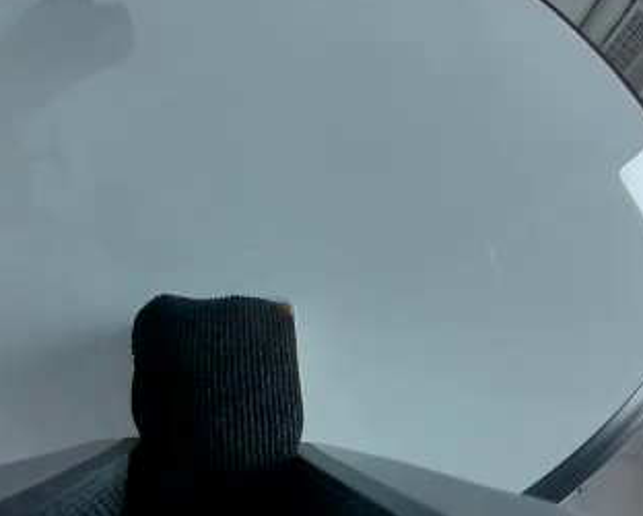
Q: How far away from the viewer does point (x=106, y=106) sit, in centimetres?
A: 16.3 centimetres
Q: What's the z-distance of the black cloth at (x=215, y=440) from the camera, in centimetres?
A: 7.5 centimetres
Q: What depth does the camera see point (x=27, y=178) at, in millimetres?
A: 133 millimetres
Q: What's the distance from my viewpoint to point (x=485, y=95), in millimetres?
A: 227 millimetres
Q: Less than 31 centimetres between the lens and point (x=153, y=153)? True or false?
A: true
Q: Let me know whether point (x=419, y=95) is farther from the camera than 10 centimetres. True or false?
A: true
